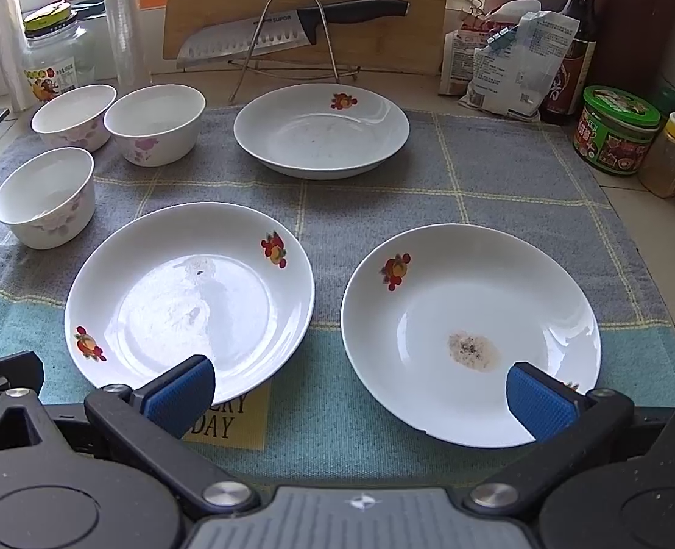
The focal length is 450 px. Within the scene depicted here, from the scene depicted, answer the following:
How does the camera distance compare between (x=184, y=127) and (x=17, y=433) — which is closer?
(x=17, y=433)

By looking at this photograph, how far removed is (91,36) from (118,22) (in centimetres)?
8.5

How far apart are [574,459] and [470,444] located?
18.7cm

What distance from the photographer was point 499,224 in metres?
0.40

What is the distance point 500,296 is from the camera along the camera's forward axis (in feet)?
1.10

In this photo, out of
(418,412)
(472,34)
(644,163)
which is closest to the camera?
(418,412)

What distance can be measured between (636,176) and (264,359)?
0.50 metres

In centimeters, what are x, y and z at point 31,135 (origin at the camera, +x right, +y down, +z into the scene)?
(-42.5, -18.4, 49.9)

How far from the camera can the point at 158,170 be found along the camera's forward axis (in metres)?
0.44

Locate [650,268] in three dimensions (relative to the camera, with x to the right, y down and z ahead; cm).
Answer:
(30.6, -0.3, 36.9)

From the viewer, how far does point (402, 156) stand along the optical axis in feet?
1.53

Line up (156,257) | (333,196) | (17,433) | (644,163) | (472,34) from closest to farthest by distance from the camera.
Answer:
(17,433) < (156,257) < (333,196) < (644,163) < (472,34)

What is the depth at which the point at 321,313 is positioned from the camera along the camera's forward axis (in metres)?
0.33

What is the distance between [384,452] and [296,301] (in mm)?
118

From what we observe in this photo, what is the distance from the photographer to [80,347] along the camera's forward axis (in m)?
0.27

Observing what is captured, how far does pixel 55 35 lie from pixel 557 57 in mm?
661

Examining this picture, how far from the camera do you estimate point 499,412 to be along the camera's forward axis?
27.1 centimetres

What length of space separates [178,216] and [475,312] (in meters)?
0.25

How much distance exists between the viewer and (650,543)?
3.7cm

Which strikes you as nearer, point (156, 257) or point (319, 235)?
point (156, 257)

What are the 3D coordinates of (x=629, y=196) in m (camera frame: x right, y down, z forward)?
(0.340, -0.089, 0.446)

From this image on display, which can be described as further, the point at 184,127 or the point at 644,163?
the point at 644,163

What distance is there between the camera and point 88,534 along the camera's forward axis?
4.3 cm
